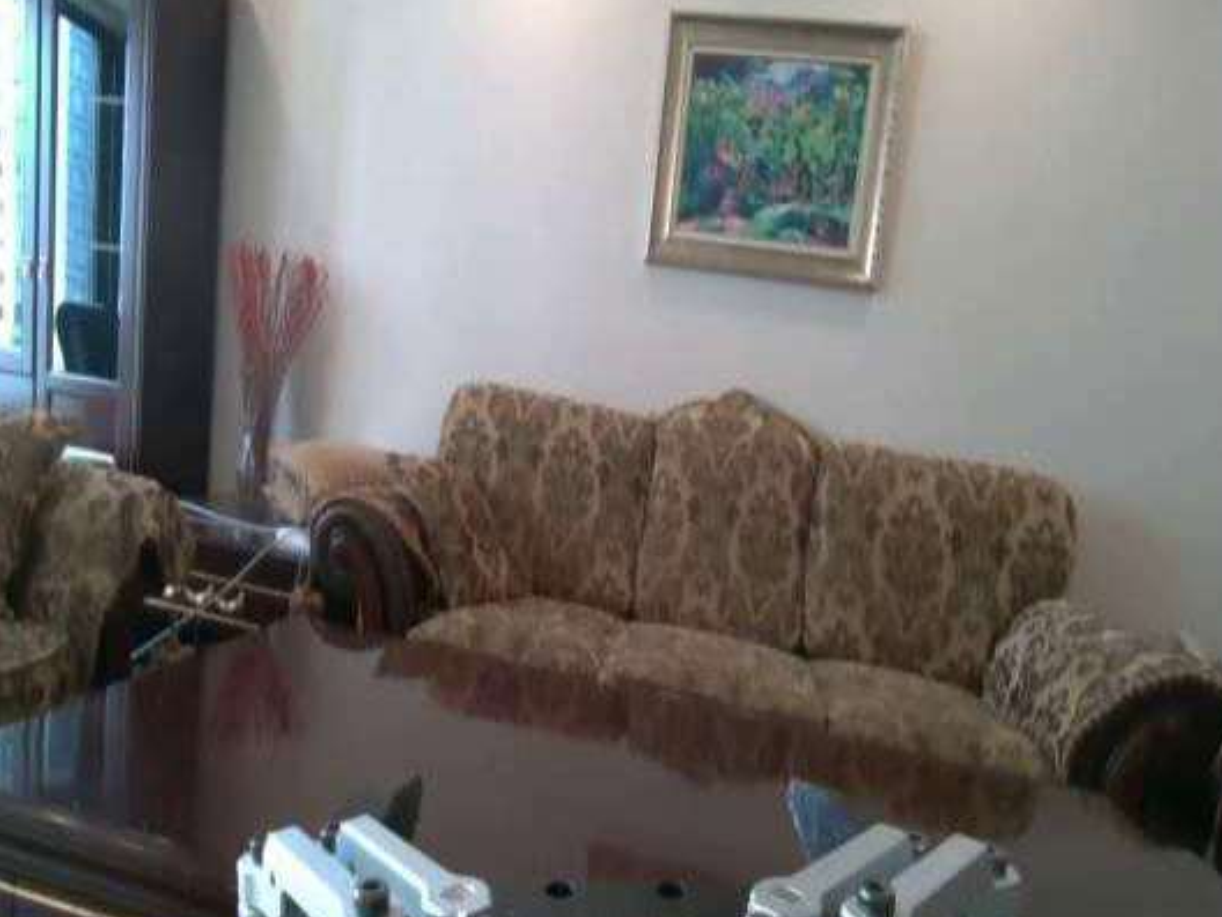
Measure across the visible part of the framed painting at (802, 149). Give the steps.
Real size ≈ 76.5 cm
Edges: (663, 135), (891, 159)
Size in pixels = sqrt((891 - 663)^2 + (159 - 135)^2) = 229 px
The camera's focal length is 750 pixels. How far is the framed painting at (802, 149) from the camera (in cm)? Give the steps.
Depth = focal length * real size / size in pixels = 750 * 76.5 / 229 = 250.5 cm
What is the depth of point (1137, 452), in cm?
238.4
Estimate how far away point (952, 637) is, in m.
2.20
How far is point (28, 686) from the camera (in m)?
1.39
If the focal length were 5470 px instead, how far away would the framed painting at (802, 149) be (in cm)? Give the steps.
Depth = focal length * real size / size in pixels = 5470 * 76.5 / 229 = 1827.3 cm
